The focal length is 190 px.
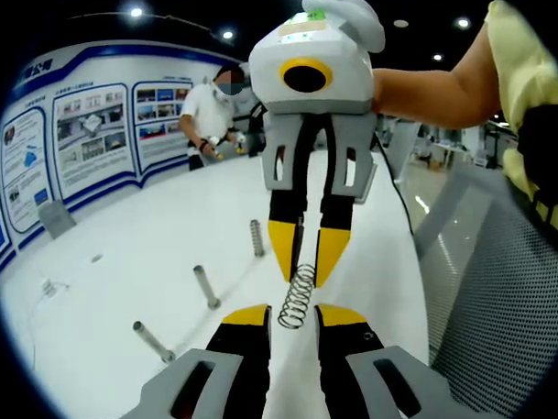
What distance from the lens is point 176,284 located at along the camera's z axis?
0.237 metres

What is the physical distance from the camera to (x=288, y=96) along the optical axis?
0.106 metres

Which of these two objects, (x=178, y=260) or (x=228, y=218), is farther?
(x=228, y=218)

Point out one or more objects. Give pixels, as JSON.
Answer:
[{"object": "thin coiled-wire spring", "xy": [296, 296]}]

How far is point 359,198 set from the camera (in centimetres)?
12.0

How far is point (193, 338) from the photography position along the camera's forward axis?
15.8cm

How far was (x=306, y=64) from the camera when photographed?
0.074m

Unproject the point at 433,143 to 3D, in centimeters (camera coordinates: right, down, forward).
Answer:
(379.7, -168.2, 346.2)

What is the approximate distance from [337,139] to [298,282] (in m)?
0.107

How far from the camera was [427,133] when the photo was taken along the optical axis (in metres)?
3.589

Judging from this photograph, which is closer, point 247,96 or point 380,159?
point 380,159

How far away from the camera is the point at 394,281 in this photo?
205 millimetres

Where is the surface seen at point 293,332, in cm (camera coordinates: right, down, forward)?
(1.3, 12.2, 16.5)

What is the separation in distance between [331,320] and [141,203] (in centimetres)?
83.1

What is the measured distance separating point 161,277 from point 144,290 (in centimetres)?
3.8

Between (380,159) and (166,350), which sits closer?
(166,350)

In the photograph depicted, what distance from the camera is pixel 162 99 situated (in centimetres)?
179.0

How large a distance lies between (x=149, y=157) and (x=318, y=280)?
239.6 cm
